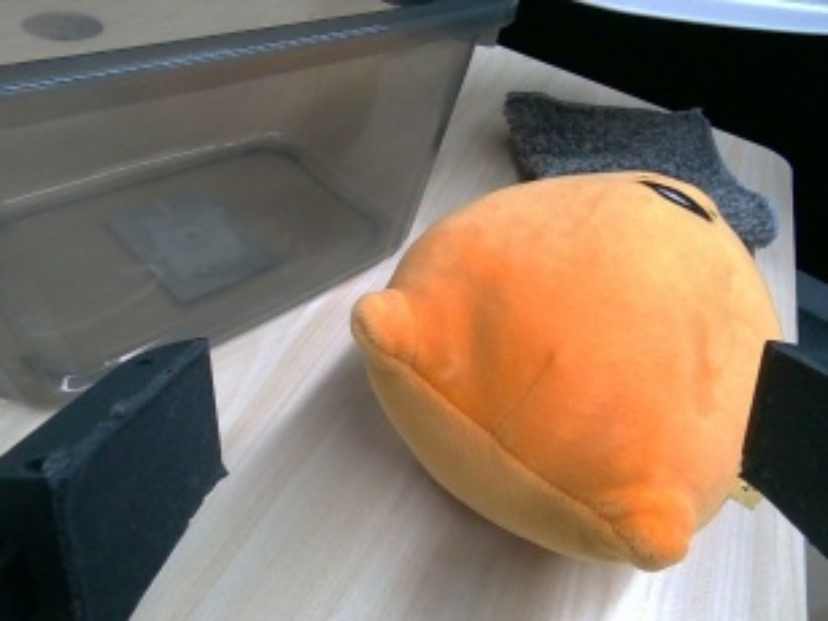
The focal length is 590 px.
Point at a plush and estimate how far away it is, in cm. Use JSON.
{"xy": [565, 328], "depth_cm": 15.0}
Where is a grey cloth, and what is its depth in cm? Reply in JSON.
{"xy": [573, 139], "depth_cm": 39.6}
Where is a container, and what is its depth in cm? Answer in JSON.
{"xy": [144, 163], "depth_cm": 16.0}
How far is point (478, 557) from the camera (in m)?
0.203
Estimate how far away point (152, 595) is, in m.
0.175
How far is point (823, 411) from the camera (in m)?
0.079
